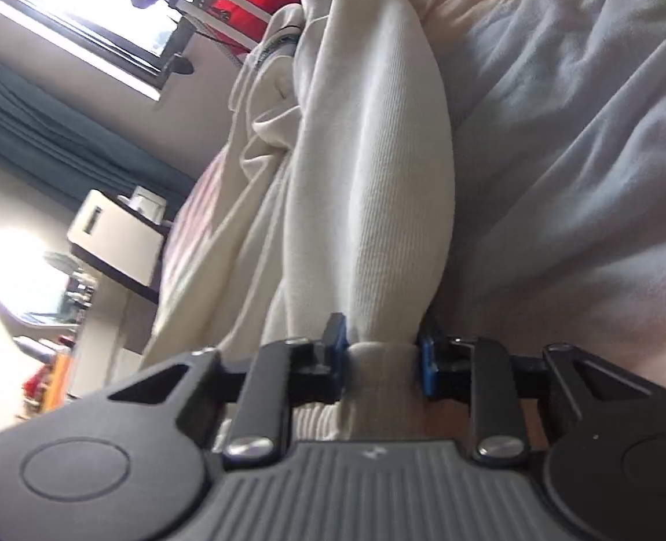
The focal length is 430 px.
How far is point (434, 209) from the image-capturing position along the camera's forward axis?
0.450 feet

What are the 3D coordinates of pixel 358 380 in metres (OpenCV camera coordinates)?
(0.006, 0.029, 0.113)

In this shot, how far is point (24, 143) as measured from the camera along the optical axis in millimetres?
1652

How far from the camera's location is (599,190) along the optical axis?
15.0 centimetres

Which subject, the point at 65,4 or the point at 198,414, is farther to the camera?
the point at 65,4

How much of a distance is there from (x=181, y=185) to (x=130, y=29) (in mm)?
793

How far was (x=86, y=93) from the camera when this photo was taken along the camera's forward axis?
1.658 metres

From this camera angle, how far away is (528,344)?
15.8 cm

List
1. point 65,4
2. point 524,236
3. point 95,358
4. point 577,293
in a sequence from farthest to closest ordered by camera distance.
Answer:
point 65,4 → point 95,358 → point 524,236 → point 577,293

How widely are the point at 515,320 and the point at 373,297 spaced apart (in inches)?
3.09

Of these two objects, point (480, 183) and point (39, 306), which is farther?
point (39, 306)

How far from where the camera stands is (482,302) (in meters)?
0.183

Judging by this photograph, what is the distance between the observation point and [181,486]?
0.166ft

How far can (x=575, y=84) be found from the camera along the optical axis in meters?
0.171

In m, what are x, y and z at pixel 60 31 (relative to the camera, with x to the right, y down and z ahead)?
(-1.299, -1.029, 1.469)

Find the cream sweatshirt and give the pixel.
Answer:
(370, 187)

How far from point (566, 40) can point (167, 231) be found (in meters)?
1.715

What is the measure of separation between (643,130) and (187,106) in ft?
6.288
